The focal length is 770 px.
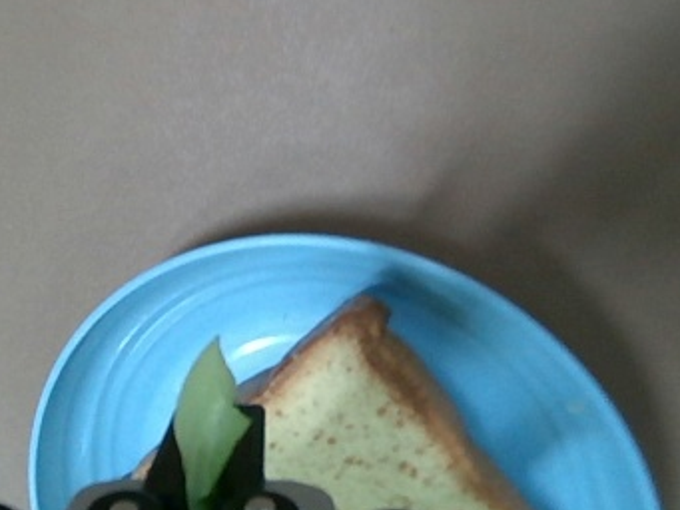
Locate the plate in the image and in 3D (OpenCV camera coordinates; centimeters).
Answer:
(108, 389), at (-7.8, 4.5, 26.1)

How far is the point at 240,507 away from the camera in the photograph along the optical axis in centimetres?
12.1

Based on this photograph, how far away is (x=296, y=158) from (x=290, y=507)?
0.456 feet

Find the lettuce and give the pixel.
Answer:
(208,415)

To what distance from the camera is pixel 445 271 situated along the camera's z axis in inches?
8.94

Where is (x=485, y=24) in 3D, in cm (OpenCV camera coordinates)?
(4.2, -6.7, 22.2)

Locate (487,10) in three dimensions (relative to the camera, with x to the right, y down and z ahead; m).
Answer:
(0.042, -0.071, 0.221)

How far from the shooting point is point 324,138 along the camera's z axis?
0.787ft

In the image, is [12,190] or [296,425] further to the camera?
[12,190]

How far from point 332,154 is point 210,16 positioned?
0.058m

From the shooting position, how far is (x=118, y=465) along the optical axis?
0.889 feet

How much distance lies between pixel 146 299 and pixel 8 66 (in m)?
0.095

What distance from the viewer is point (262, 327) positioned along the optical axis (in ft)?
0.816

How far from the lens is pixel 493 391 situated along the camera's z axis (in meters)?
0.242

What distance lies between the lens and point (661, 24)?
214mm

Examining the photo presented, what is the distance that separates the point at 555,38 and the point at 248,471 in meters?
0.150

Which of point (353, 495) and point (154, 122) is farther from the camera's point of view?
point (154, 122)

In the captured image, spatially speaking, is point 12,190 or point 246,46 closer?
point 246,46

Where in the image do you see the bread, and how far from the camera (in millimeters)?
[413,459], 209 millimeters

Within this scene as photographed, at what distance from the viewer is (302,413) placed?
0.692 feet
